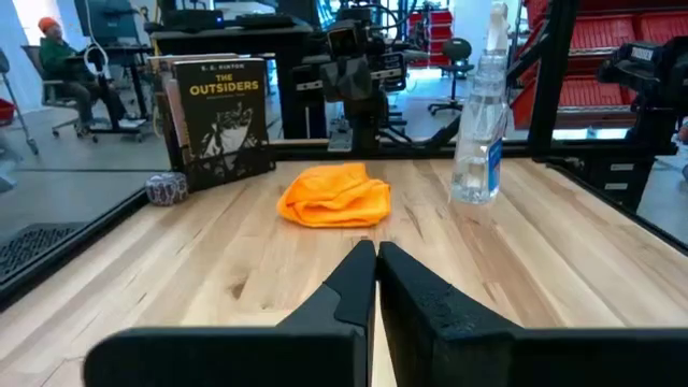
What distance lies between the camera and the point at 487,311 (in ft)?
0.209

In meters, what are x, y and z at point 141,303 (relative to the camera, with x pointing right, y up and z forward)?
(-0.207, -0.107, 0.347)

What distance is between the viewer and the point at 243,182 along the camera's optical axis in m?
0.645

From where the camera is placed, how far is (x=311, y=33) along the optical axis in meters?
0.942

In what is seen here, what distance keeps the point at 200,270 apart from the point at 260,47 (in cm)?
75.0

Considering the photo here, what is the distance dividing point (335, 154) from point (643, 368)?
711 mm

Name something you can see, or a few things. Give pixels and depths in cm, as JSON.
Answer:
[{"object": "bottle", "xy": [479, 118], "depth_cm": 44.7}]

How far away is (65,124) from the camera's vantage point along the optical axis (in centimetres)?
407.5

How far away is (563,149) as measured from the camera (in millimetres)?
719

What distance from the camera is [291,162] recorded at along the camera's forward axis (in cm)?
73.6

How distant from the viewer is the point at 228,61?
1.820 ft

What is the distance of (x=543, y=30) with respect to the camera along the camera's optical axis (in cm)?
65.4

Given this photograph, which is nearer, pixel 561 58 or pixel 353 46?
pixel 353 46

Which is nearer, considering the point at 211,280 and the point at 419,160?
the point at 211,280

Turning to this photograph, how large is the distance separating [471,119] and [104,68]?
4296mm

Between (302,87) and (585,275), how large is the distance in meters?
0.468

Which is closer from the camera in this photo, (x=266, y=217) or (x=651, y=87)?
(x=266, y=217)

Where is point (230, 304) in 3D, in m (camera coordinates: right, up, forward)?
(-0.115, -0.106, 0.341)
